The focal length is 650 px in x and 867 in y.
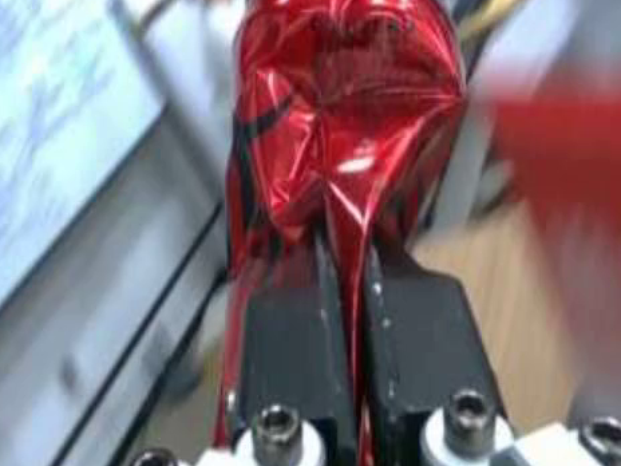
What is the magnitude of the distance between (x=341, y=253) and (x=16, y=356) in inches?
100.94

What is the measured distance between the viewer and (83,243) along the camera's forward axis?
2.732m

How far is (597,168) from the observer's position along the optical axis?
0.304 m

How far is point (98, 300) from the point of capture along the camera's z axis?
8.998 ft

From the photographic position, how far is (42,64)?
2463 millimetres

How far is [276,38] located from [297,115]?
14mm

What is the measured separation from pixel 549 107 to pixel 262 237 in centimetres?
22.0

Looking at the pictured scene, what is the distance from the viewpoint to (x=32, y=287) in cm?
250.7

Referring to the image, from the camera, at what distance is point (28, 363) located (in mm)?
2444

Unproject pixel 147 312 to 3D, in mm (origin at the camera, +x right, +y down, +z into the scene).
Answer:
(-743, 270, 2953)

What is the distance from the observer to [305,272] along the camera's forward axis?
0.124m

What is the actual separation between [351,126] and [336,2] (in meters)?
0.020

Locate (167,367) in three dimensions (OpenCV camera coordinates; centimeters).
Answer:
(-65.2, 45.7, 295.6)

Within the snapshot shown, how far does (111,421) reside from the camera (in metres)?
2.677

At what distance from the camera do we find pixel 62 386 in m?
2.542

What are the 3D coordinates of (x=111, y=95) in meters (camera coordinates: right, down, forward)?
(-0.845, -0.437, 2.727)
